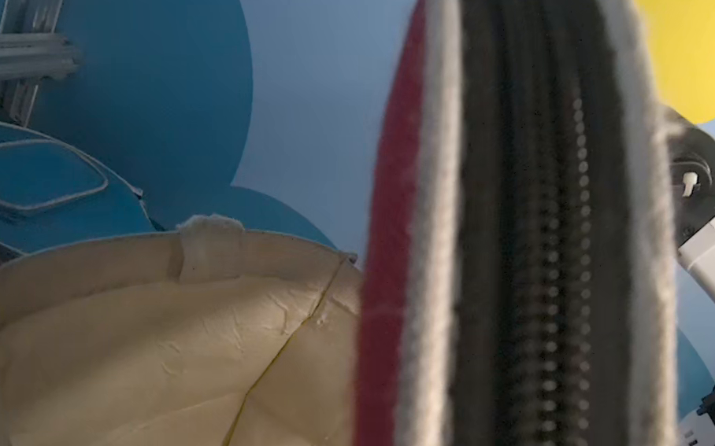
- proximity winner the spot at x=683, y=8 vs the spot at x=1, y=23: the spot at x=683, y=8
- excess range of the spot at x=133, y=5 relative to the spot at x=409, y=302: 65.5 cm
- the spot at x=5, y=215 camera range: 57.8 cm
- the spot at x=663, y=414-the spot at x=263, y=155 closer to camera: the spot at x=663, y=414
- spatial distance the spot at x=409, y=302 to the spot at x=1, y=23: 76.6 cm
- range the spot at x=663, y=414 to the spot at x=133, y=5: 75.4 cm
